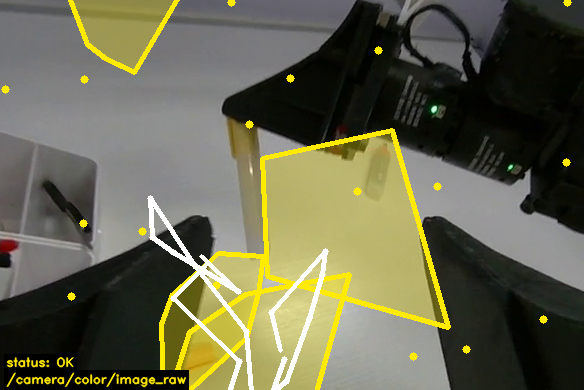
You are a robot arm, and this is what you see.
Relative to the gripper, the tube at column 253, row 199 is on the left.
